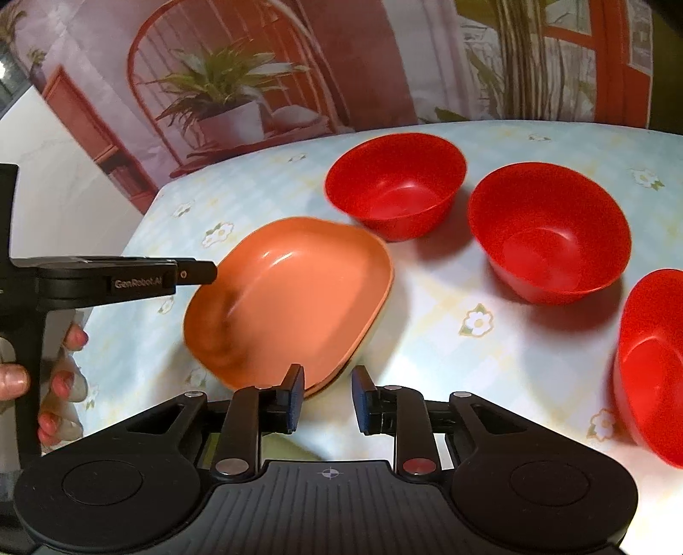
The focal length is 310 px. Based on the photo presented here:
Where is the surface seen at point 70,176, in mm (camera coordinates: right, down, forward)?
(-841, -402, 741)

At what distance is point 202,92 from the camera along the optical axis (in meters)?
0.48

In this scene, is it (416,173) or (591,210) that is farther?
(416,173)

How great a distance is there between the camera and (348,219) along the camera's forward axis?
303 millimetres

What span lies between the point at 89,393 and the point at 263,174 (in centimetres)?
38.6

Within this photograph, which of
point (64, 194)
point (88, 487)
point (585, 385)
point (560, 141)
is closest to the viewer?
point (88, 487)

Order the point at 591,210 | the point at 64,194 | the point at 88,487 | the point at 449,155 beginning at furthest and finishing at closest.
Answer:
1. the point at 64,194
2. the point at 449,155
3. the point at 591,210
4. the point at 88,487

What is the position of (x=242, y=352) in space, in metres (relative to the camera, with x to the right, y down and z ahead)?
(-0.068, 0.044, 0.252)

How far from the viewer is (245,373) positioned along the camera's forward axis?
236mm

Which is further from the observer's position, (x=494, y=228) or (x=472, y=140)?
(x=472, y=140)

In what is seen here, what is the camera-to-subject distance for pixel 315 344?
0.24 metres

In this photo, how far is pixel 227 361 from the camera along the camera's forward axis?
0.803 feet

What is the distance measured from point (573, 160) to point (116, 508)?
40.8cm

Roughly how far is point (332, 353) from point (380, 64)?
1.383ft

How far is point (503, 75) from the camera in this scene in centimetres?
31.5

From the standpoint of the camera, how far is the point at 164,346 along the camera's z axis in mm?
306

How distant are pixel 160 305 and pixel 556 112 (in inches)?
23.78

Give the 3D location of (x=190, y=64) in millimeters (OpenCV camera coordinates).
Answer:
(-244, -421, 422)

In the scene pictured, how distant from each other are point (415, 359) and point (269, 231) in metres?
0.17

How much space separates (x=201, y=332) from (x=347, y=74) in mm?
429

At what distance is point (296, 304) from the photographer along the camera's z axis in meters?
0.26

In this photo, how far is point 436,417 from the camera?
8.4 cm

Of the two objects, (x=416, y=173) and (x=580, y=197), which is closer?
(x=580, y=197)
